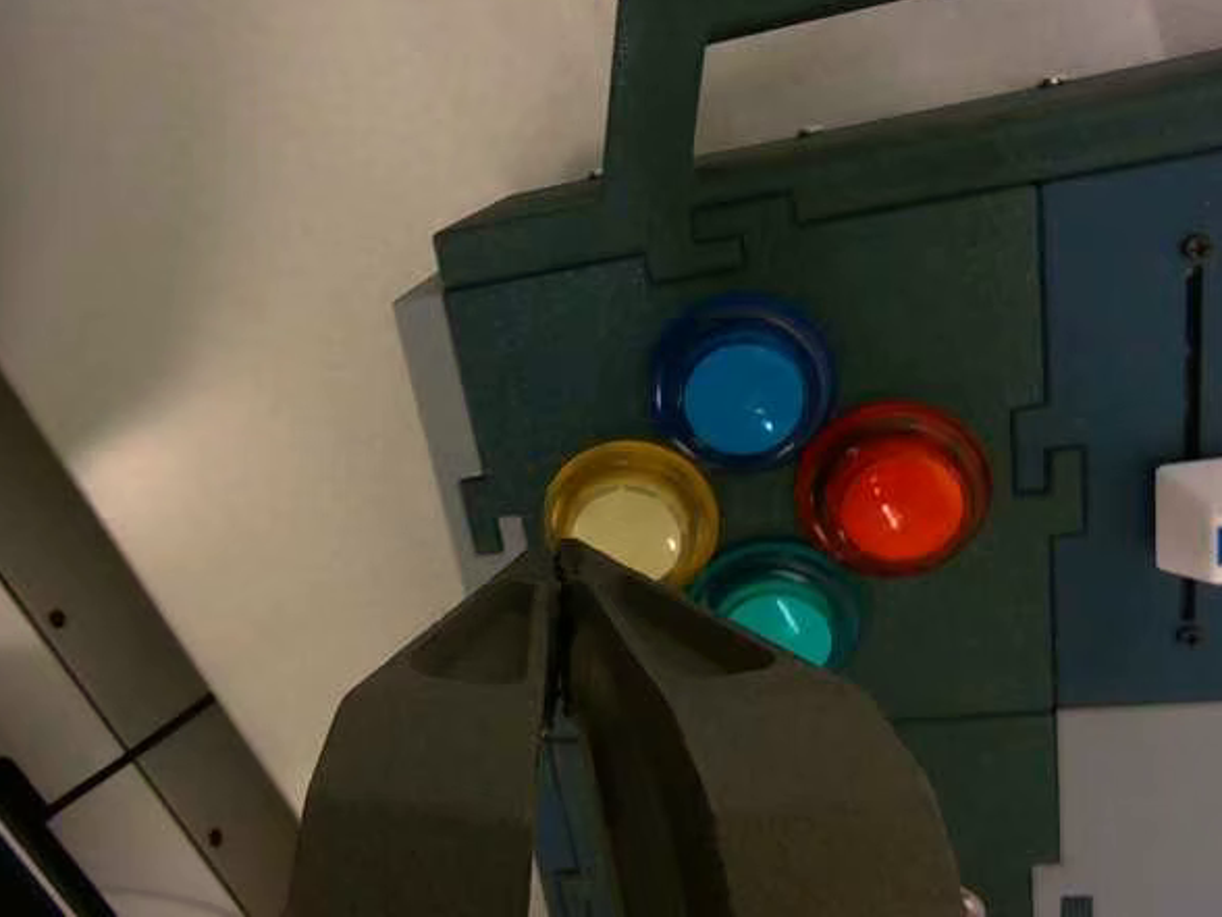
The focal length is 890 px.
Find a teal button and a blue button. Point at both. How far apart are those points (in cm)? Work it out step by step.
Teal button: at (778, 601), depth: about 16.0 cm
Blue button: at (740, 383), depth: about 14.8 cm
Gap in the image plane: about 4.0 cm
Depth gap = 16.0 - 14.8 = 1.2 cm
Total distance = sqrt(gap in the image plane^2 + depth gap^2) = sqrt(4.0^2 + 1.2^2) = 4.2 cm
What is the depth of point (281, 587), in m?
0.29
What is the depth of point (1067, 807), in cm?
17.2
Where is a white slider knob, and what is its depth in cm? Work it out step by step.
Pixel: (1216, 518)
Edge pixels: (1214, 458), (1214, 585)
Size in the image = 585 - 458 = 127 px
Actual size: about 2.0 cm
Depth = focal length * actual size / size in the image = 890 * 2.0 / 127 = 14.0 cm
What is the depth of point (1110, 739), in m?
0.17
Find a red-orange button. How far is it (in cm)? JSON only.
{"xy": [892, 491], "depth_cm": 14.8}
